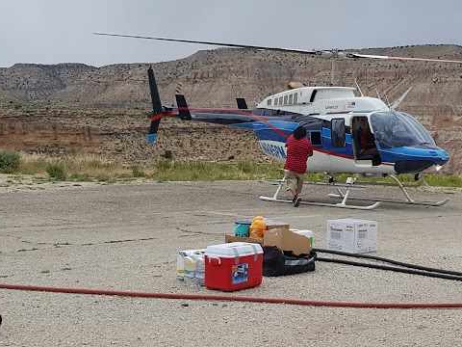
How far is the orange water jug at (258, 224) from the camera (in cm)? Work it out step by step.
Endpoints: (257, 214), (257, 238)
True size: about 30.1 cm
Apparent size = 238 - 214 = 24 px
Focal length: about 810 px
Depth = focal length * true size / apparent size = 810 * 30.1 / 24 = 1015.9 cm
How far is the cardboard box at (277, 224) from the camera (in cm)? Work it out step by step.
Endpoints: (265, 224), (289, 224)
True size: about 29.8 cm
Apparent size = 289 - 265 = 24 px
Depth = focal length * true size / apparent size = 810 * 29.8 / 24 = 1005.8 cm
